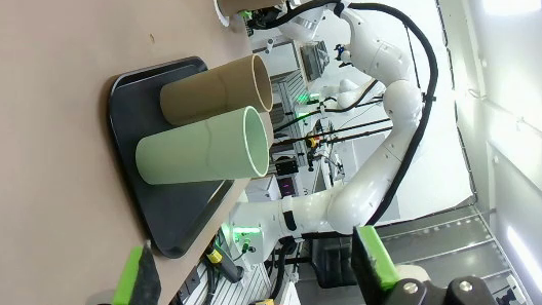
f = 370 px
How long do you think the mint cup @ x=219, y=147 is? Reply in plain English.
Tip to tip, the mint cup @ x=219, y=147 measures about 16.5 centimetres.
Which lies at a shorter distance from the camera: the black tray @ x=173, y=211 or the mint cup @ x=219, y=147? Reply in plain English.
For the black tray @ x=173, y=211 versus the mint cup @ x=219, y=147, closer to the camera is the mint cup.
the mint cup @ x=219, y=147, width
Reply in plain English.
The mint cup @ x=219, y=147 measures 6.9 centimetres across.
